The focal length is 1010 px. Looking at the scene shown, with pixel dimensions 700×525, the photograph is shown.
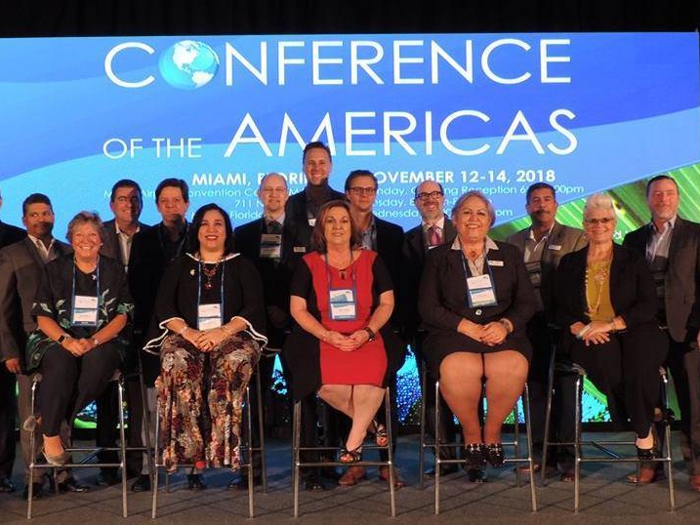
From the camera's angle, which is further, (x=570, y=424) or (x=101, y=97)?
(x=101, y=97)

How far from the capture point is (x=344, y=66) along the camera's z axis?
638cm

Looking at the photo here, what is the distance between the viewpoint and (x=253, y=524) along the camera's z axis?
414 cm

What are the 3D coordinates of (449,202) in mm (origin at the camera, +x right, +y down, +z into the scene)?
(624, -377, 6342)

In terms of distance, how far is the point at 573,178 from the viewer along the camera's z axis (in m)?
6.42

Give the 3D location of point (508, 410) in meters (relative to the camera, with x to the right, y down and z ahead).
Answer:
(0.71, 0.67, 4.55)

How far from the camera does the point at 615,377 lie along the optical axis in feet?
15.1

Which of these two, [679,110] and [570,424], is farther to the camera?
[679,110]

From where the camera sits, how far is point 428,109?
21.0ft

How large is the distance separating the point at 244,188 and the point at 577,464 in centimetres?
293

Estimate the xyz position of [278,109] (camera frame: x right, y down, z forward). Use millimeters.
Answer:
(-452, -969, 6366)

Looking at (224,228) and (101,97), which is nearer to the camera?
(224,228)

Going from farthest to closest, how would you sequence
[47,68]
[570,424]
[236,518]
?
[47,68] → [570,424] → [236,518]

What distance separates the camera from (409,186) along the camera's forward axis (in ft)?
20.9

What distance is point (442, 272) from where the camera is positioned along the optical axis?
4.68m

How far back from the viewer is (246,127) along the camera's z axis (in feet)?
20.8

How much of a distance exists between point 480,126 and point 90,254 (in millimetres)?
2829

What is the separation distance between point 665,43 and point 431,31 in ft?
4.86

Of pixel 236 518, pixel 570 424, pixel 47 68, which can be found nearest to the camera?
pixel 236 518

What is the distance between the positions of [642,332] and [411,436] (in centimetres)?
225

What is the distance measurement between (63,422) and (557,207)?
3.31 metres

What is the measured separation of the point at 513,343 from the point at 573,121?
2.36m

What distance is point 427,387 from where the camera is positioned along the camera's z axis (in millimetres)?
5097
